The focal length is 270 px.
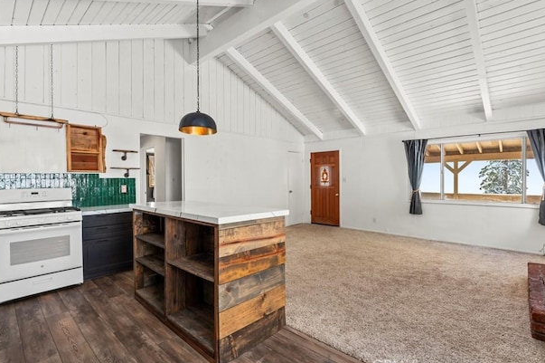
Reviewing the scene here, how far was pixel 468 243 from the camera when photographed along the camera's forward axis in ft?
17.1

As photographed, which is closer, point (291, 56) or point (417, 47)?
point (417, 47)

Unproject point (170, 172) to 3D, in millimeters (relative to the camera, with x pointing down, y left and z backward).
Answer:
(-207, 2319, -6186)

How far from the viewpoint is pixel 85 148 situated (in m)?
4.05

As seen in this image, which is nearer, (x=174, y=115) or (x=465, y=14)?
(x=465, y=14)

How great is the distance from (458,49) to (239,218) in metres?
4.09

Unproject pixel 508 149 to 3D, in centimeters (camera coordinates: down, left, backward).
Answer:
(-59, -438, -488)

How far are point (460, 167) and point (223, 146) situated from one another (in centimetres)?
494

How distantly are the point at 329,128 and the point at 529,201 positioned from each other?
14.0 ft

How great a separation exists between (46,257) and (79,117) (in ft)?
6.70

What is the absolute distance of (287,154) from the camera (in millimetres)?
7417

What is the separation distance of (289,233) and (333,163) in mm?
2266

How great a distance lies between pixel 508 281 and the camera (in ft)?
11.0

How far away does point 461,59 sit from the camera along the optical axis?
397 centimetres

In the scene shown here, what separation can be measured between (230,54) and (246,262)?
14.3 feet

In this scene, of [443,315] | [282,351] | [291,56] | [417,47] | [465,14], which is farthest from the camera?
[291,56]

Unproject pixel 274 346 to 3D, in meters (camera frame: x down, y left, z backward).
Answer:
(1.30, -0.02, -2.13)

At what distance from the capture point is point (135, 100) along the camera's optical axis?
460cm

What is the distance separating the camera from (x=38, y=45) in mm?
3703

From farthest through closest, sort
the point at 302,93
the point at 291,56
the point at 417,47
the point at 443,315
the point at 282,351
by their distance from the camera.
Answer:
the point at 302,93
the point at 291,56
the point at 417,47
the point at 443,315
the point at 282,351

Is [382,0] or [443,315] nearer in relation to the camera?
[443,315]

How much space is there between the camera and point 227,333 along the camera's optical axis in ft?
6.42

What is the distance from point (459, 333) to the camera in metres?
2.24
